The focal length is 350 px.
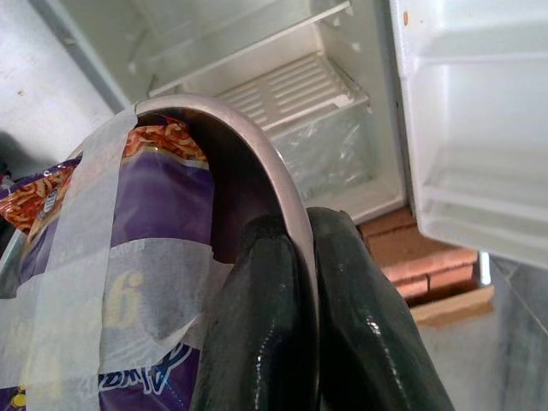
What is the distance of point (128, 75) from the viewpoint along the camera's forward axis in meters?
0.511

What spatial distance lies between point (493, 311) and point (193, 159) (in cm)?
88.1

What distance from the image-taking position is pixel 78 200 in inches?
4.78

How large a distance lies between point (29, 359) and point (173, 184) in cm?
6.5

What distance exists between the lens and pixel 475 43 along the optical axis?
0.402 metres

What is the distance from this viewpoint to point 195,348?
0.084 meters

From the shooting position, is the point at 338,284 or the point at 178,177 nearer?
the point at 338,284

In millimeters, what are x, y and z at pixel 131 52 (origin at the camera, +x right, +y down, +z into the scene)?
(-224, -234, 546)

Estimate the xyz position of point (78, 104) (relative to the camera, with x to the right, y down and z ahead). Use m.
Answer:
(-0.547, -0.269, 0.969)

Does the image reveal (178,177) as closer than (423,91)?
Yes

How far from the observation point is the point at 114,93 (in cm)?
47.3

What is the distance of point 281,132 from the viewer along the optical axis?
0.676 m

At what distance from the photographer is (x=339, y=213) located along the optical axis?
0.086 m

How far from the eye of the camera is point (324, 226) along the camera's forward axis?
7.9cm

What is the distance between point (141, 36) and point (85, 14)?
0.170 m

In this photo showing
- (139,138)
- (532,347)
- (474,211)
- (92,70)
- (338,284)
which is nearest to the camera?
(338,284)

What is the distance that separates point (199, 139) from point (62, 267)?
2.40 inches

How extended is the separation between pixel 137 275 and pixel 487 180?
0.574 m

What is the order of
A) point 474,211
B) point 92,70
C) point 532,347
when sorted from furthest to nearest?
point 532,347 → point 474,211 → point 92,70

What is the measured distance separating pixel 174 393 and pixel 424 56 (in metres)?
0.455

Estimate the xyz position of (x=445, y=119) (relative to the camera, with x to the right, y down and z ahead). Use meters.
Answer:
(0.242, -0.115, 0.487)

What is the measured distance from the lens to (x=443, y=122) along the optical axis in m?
0.490

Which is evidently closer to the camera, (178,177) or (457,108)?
(178,177)
